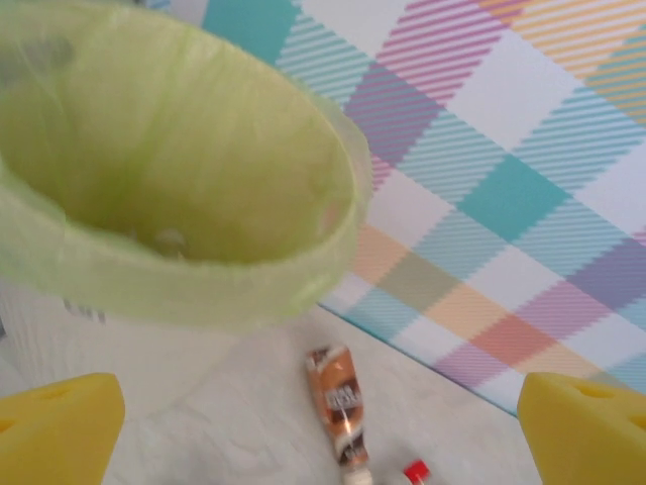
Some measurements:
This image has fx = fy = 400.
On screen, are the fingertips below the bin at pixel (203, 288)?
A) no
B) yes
B
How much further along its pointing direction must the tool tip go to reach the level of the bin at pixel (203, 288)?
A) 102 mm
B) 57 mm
A
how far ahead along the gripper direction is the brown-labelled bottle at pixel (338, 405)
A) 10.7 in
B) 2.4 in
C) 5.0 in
A
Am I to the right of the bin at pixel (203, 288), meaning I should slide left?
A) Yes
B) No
A
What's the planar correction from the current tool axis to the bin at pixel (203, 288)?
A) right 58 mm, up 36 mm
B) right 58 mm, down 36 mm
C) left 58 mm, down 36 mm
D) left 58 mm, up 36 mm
C
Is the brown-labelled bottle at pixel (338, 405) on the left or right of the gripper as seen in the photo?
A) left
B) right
B
